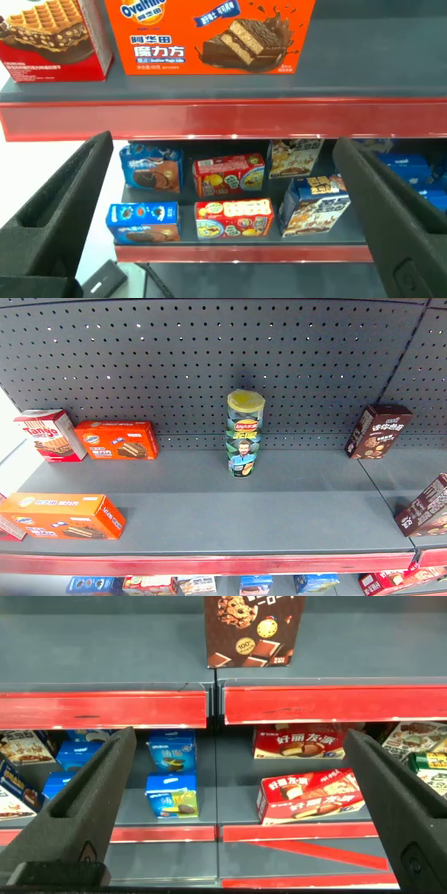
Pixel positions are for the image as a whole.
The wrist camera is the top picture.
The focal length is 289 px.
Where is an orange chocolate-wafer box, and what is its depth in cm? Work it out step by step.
Pixel: (210, 36)
Edges: (115, 37), (304, 37)
Size in pixels = 304 - 115 = 189 px
Physical size ≈ 17.0 cm
Distance from the camera = focal length · physical size / size in pixels = 289 · 17.0 / 189 = 26.0 cm
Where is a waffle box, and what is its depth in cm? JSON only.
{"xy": [43, 39], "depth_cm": 25.2}
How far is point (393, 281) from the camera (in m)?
0.09
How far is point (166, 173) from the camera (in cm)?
62.5
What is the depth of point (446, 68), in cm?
29.7
